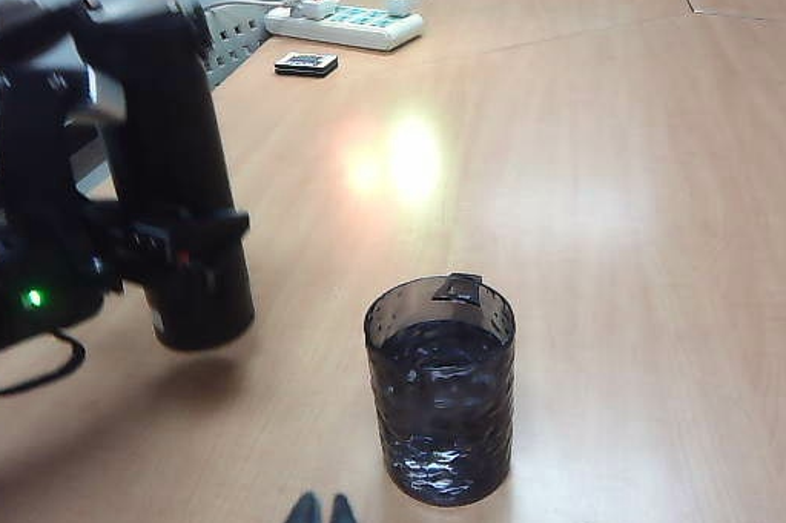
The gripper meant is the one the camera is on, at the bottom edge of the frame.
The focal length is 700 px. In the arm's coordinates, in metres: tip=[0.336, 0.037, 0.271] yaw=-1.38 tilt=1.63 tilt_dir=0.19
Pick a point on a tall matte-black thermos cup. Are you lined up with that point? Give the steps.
Tall matte-black thermos cup: pixel (181, 186)
Spot straight below the gripper: below the picture
Gap right in the picture ≈ -0.124 m
Gap up in the picture ≈ 0.296 m
Picture right, in the arm's axes = (cos(yaw), sin(yaw)) = (cos(-1.38), sin(-1.38)) = (0.190, -0.982)
Picture up, in the arm's axes = (-sin(yaw), cos(yaw)) = (0.982, 0.190)
Move = gap right × picture right + gap up × picture up = -0.124 × (0.190, -0.982) + 0.296 × (0.982, 0.190) = (0.267, 0.178) m
New position = tip + move = (0.336, 0.037) + (0.267, 0.178) = (0.603, 0.215) m
Distance to move = √(0.267² + 0.178²) = 0.321 m
Lined up (within 0.02 m)? 0.321 ≥ 0.02, so no
